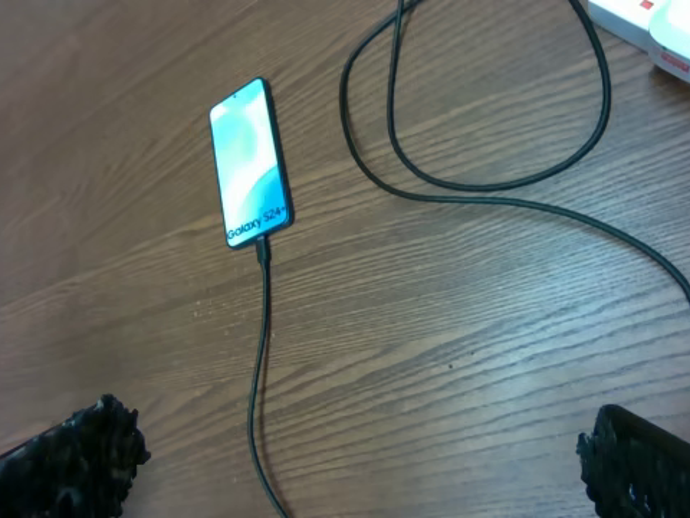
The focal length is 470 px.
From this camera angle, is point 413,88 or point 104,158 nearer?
point 413,88

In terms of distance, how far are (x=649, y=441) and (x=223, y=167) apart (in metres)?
0.439

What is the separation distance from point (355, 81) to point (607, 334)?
28.3 centimetres

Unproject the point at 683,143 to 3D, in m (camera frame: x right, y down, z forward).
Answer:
(0.206, -0.071, 0.271)

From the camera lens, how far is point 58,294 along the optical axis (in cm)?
58.9

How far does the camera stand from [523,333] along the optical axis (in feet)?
0.989

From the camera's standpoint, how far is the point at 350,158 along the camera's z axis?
396mm

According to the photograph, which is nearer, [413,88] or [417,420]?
[417,420]

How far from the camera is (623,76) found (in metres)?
0.294

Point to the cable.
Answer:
(259,359)

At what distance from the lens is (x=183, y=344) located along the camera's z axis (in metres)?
0.462

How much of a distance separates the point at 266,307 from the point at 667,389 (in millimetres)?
298

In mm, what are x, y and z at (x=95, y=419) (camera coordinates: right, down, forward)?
(-43, 28, 83)

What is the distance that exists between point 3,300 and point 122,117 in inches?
12.15

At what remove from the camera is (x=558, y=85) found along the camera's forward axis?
31.5 cm

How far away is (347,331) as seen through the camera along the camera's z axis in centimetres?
37.0

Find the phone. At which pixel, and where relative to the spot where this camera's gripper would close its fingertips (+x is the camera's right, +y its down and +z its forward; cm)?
[250, 163], offset (-9.2, -12.4, 34.8)

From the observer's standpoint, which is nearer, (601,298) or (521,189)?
(601,298)

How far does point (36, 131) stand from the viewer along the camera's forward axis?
68.7cm
